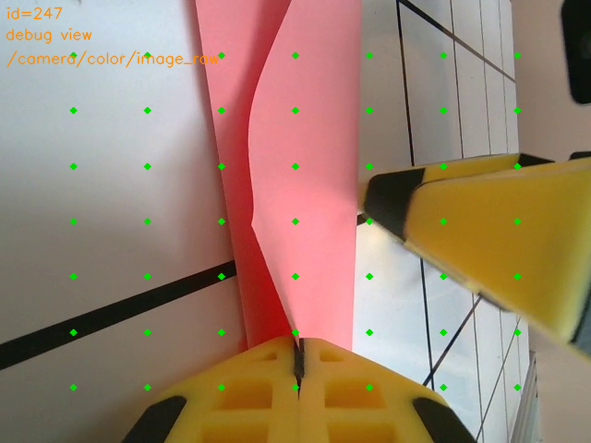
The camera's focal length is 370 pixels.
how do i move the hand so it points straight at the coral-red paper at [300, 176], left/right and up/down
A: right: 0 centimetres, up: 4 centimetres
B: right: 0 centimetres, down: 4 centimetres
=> A
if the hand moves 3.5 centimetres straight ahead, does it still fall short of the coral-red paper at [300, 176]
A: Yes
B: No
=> B
